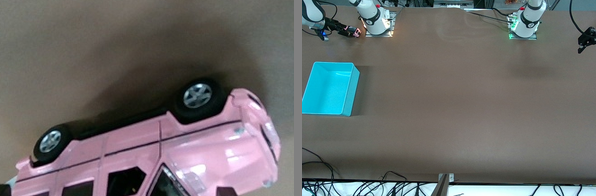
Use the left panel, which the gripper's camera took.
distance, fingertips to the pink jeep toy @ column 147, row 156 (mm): 32
